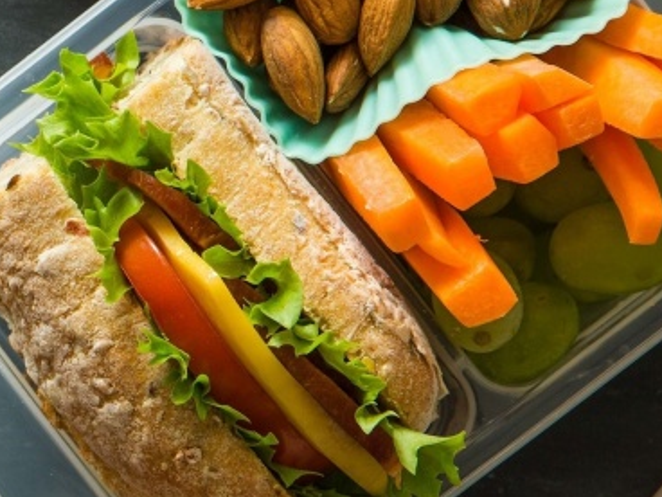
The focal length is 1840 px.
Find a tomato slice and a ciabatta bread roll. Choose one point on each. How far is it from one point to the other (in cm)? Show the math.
Tomato slice: at (207, 346), depth ~ 38.4 cm
Ciabatta bread roll: at (110, 334), depth ~ 39.1 cm
Difference in the image plane ~ 2.1 cm
Depth difference = 39.1 - 38.4 = 0.7 cm
Total distance = sqrt(difference in the image plane**2 + depth difference**2) = sqrt(2.1**2 + 0.7**2) = 2.2 cm
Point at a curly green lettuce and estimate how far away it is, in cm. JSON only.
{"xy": [277, 314], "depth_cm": 38.0}
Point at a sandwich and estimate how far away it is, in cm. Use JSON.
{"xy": [200, 310], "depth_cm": 38.3}
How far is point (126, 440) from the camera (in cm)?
39.3
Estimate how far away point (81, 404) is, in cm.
39.5
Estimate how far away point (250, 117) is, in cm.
40.9
